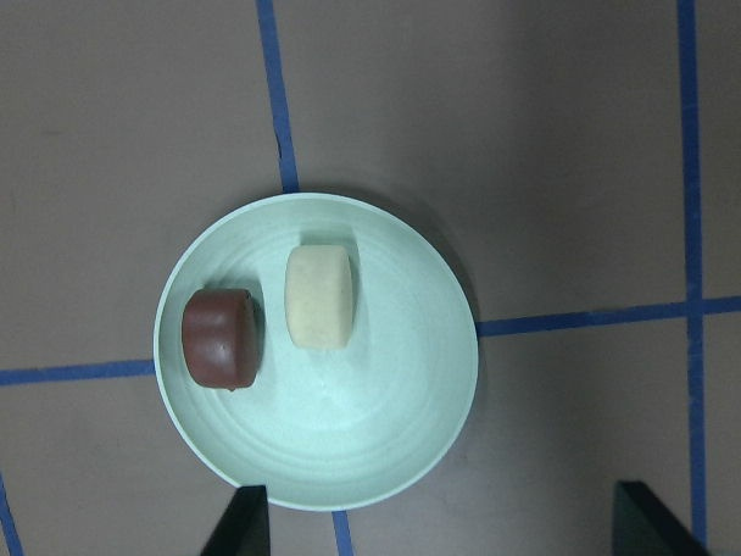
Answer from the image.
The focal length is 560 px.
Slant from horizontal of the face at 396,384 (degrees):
1
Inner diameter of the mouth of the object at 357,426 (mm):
193
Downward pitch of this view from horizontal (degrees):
80
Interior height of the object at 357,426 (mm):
23
